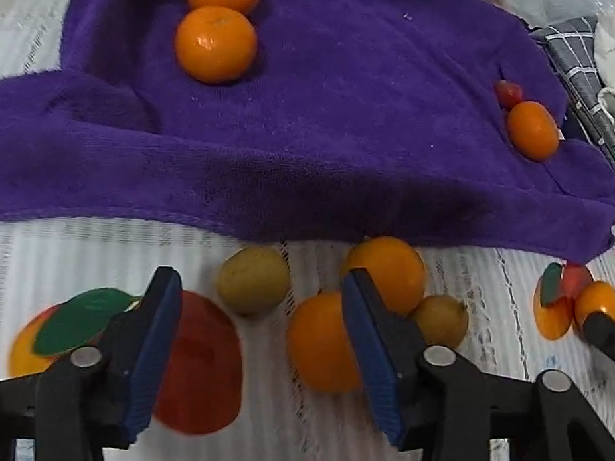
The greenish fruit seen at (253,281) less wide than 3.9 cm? yep
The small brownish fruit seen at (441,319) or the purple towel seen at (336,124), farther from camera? the purple towel
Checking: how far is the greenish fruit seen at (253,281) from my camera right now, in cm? ~13.4 cm
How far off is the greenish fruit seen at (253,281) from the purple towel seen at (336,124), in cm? ~10.1 cm
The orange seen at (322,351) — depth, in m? ~0.123 m
